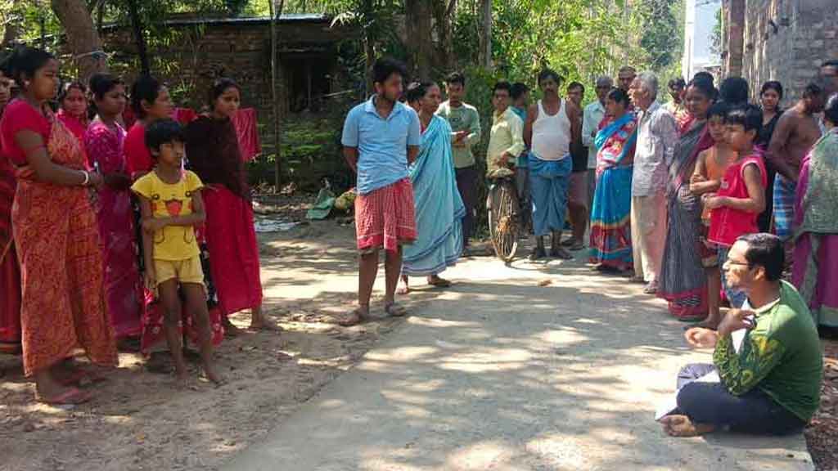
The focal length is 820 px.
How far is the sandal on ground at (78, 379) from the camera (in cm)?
446.1
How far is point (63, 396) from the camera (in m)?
4.172
